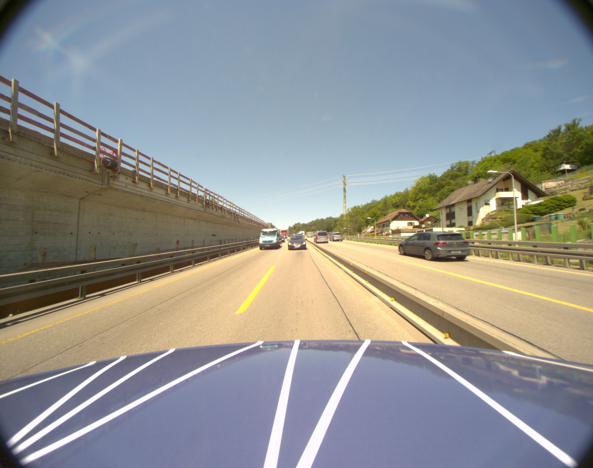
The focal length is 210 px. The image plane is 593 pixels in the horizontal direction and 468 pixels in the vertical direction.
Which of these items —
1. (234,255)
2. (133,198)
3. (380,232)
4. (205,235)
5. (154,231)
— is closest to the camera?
(133,198)

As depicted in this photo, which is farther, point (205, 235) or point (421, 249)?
point (205, 235)

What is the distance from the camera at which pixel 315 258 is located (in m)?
13.8

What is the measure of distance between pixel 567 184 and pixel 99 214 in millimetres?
75721

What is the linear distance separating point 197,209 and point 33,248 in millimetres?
10482

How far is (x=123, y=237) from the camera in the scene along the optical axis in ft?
36.4

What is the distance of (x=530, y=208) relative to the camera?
113 feet

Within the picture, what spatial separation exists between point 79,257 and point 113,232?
1.99 m

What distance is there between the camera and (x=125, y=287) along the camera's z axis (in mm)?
7900

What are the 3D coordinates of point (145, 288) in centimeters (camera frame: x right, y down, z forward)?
(-529, 180, 723)

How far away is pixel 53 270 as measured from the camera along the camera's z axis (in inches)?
260

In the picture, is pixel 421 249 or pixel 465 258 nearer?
pixel 465 258

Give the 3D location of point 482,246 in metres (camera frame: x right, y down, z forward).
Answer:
(7.31, 0.39, 8.24)

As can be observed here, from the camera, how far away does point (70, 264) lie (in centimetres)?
849

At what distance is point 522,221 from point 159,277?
49.6 metres

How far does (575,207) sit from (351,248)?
39.6 metres

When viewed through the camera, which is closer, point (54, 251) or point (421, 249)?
point (54, 251)

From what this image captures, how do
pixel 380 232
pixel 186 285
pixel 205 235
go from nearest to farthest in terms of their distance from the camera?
pixel 186 285
pixel 205 235
pixel 380 232

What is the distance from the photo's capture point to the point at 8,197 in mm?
6661

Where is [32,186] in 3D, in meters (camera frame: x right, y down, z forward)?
(-8.79, -1.65, 6.89)

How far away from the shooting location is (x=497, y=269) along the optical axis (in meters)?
8.49

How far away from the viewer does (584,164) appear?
5696 centimetres

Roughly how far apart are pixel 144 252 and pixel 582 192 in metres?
69.0
